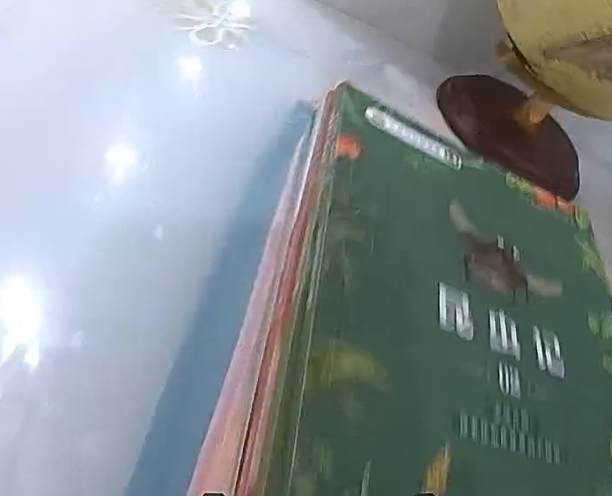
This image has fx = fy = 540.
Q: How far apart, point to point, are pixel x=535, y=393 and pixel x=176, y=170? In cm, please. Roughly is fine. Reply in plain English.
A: A string stretched from pixel x=535, y=393 to pixel x=176, y=170 would measure 18cm.
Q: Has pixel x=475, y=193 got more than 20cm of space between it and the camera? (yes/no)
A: yes
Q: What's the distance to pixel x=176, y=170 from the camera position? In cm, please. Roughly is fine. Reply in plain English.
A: In camera coordinates, pixel x=176, y=170 has a depth of 25cm.
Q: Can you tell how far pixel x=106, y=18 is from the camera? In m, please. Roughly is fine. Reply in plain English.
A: From the lens, pixel x=106, y=18 is about 0.32m away.
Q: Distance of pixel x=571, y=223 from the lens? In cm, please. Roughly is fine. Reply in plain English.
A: From the lens, pixel x=571, y=223 is about 28cm away.
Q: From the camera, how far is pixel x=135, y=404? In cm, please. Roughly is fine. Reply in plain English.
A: The camera is separated from pixel x=135, y=404 by 17cm.
